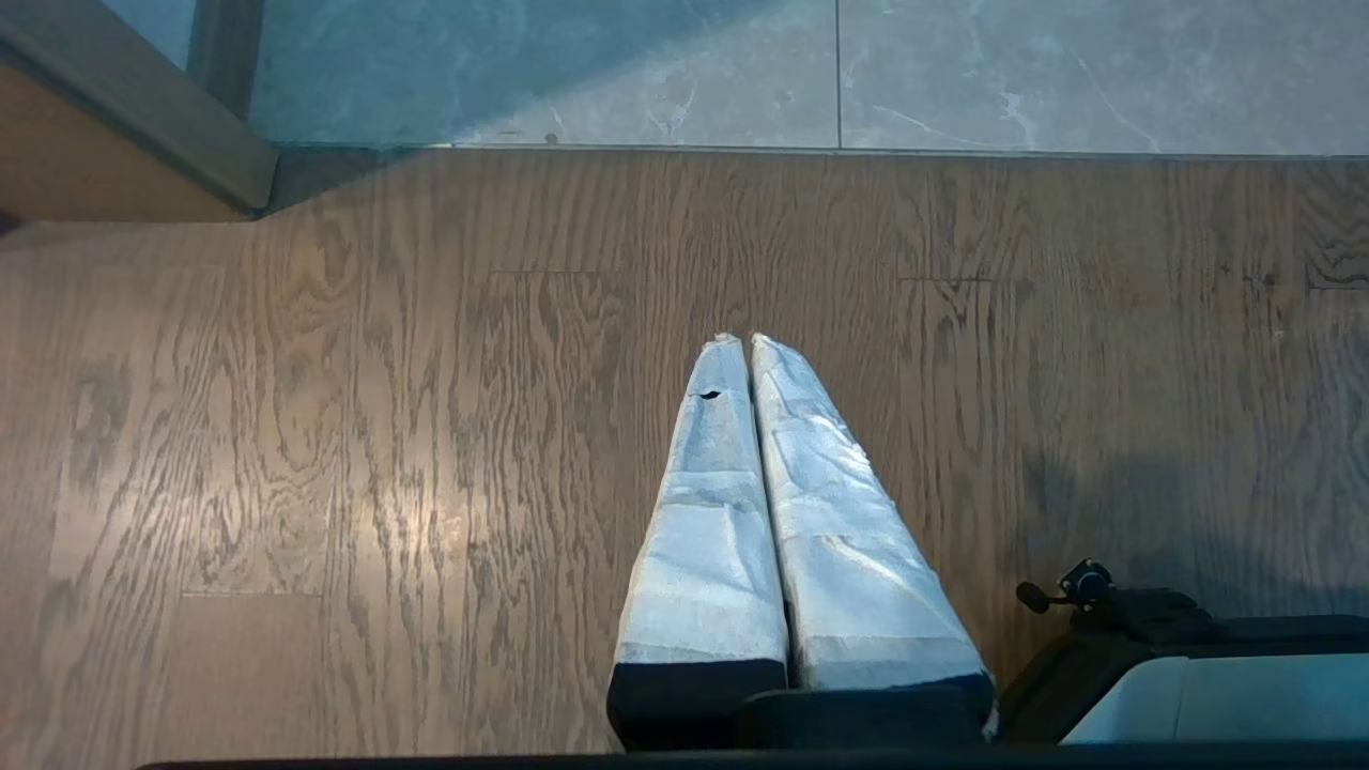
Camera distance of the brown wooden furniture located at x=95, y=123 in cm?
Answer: 51.7 cm
